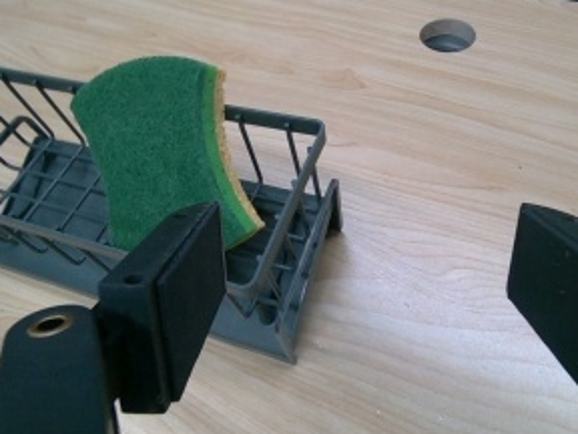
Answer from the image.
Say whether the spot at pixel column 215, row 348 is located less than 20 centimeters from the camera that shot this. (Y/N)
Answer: N.
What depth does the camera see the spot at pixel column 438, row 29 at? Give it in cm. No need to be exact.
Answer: Depth: 40 centimeters.
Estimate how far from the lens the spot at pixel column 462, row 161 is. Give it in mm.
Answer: About 305 millimeters from the camera.
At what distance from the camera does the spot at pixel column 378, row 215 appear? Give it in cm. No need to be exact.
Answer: Depth: 30 centimeters.
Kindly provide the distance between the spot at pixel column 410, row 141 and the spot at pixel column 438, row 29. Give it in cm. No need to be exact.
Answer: Best guess: 15 centimeters.
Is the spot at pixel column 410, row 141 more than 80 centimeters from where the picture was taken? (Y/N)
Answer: N.
